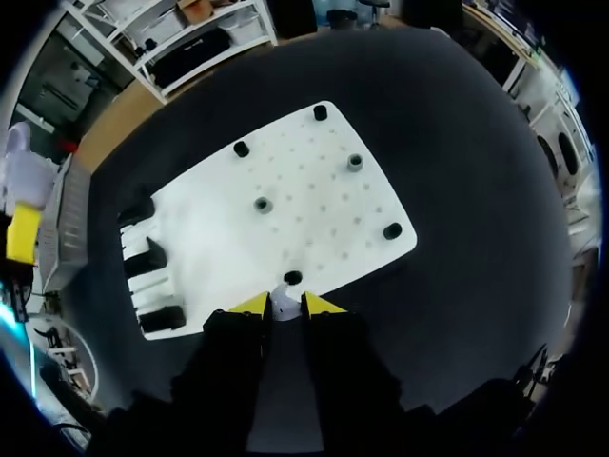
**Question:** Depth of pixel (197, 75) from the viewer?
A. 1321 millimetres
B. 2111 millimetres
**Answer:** A

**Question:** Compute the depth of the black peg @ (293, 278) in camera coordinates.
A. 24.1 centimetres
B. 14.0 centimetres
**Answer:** B

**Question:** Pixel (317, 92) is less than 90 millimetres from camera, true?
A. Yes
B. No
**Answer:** B

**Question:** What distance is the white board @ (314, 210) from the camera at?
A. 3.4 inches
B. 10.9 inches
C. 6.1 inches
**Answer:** C

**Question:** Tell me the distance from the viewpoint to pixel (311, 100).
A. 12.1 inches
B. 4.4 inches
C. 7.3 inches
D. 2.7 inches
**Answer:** C

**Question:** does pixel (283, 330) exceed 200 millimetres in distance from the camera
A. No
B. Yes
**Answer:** A

